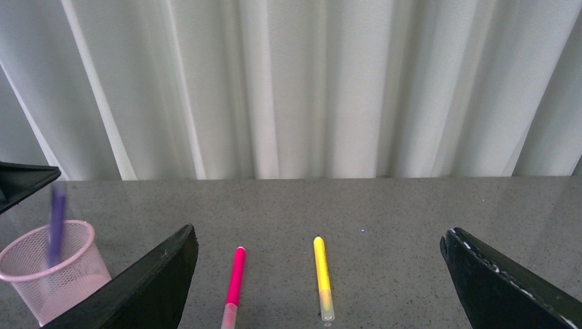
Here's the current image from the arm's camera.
the gripper's closing force is capped at 1.21 N for this job.
Checking: how far is the spot at (x=66, y=35) from my camera right now? [cm] From the lens, the spot at (x=66, y=35) is about 44.6 cm away.
What's the depth of the spot at (x=423, y=266) in this frame? [cm] The distance from the camera to the spot at (x=423, y=266) is 36.9 cm.
what's the pink marker-like stick on the table normally used for? one word writing
what's the cap on the closing force? 1.21 N
Does the cup located at (x=51, y=277) fall at a range of less than 60 cm from the camera? yep
how should the gripper squeeze the yellow stick so it doesn't get damaged? one word gently
is the curtain at the back drawn or pulled open? it's drawn across the back.
Looking at this photo, is the pink pen located at (x=235, y=277) or the spot at (x=481, y=271) farther from where the picture was taken? Of the pink pen located at (x=235, y=277) and the spot at (x=481, y=271), the camera is farther from the pink pen located at (x=235, y=277).
